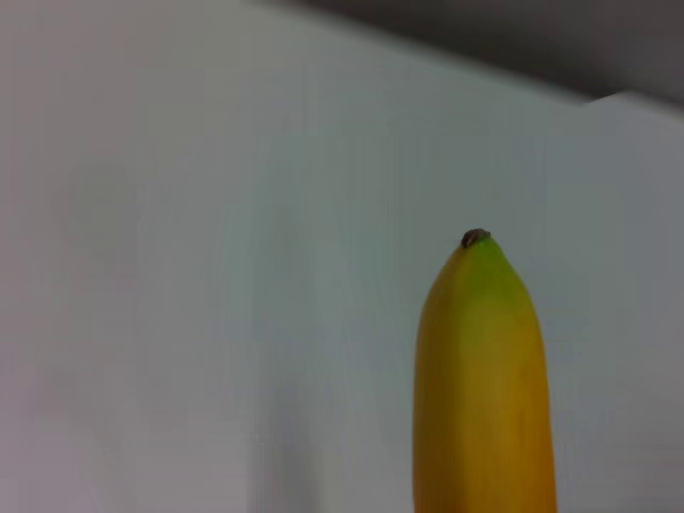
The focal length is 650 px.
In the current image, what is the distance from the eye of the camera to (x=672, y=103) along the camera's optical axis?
56.5cm

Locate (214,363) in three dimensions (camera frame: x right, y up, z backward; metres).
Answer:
(-0.058, -0.050, -0.312)

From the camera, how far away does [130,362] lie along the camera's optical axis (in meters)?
0.297

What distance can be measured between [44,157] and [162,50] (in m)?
0.097

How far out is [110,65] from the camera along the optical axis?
1.182 feet

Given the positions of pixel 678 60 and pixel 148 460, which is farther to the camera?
pixel 678 60

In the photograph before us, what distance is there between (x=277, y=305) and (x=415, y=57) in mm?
219

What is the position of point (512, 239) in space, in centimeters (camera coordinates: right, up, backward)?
(11.4, 1.3, -41.9)

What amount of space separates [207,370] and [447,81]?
270 mm

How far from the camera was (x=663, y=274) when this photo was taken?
0.460 metres

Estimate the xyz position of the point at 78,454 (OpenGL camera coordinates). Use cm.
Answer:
(-10.6, -8.1, -27.2)

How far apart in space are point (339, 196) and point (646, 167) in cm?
26.7

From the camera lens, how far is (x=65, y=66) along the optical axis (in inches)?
13.77

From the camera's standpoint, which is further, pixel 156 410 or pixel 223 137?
pixel 223 137

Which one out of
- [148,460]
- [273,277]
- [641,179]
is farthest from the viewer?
[641,179]

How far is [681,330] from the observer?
0.443m

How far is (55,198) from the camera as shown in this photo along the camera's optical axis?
1.047 ft

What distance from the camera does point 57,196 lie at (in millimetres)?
320

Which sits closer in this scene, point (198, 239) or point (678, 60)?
point (198, 239)

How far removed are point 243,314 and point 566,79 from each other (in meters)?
0.378

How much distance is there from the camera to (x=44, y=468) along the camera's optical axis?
0.867 ft

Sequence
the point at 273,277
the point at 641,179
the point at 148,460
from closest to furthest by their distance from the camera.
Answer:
the point at 148,460, the point at 273,277, the point at 641,179

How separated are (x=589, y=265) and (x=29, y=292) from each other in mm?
339
